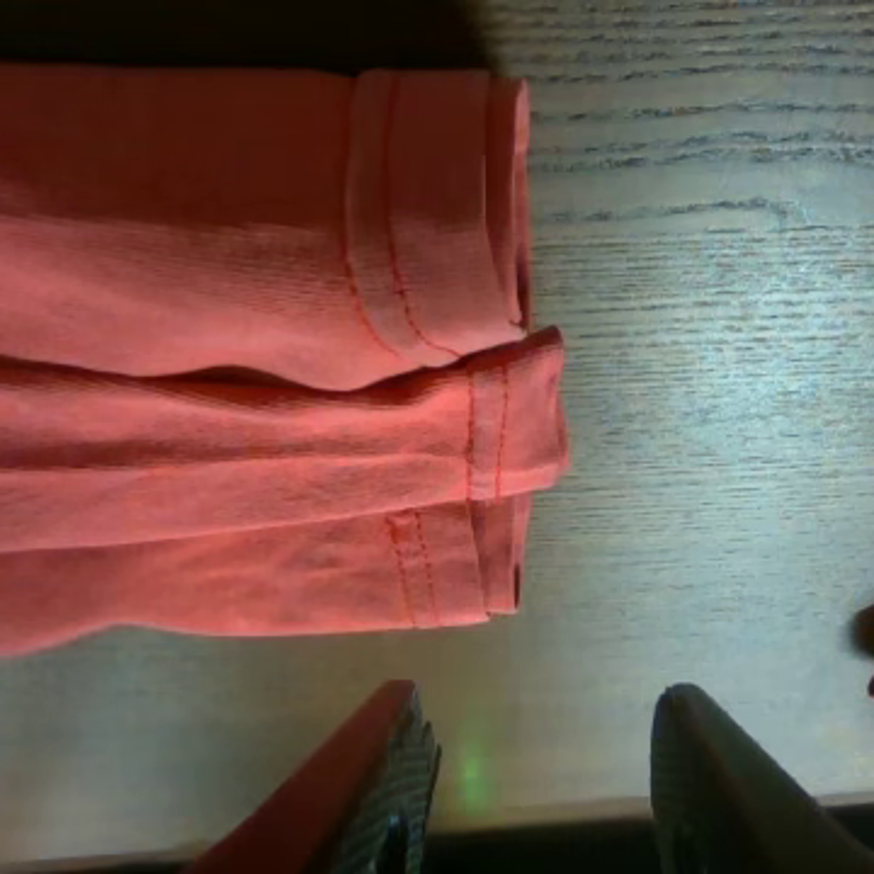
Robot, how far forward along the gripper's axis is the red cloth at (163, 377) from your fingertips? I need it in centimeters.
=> 5.7
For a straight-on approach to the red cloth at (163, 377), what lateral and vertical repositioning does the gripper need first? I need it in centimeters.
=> left by 6.6, up by 2.3
